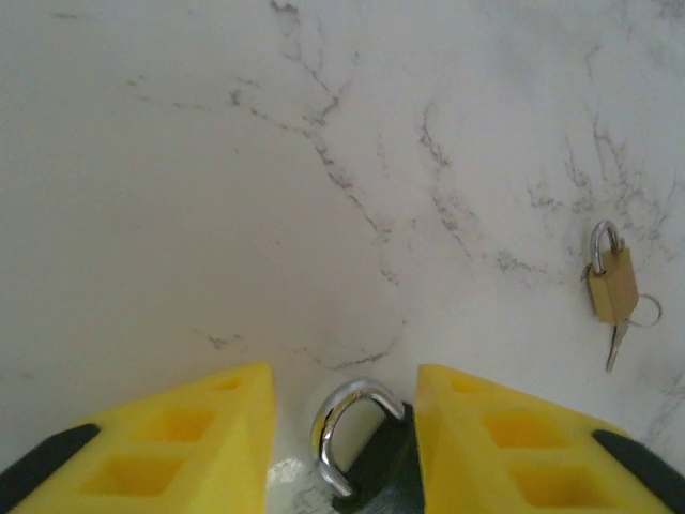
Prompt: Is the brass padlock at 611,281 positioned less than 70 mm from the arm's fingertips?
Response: No

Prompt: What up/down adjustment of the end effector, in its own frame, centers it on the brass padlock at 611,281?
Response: 21 mm down

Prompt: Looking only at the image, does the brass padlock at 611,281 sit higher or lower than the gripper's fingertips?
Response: Higher

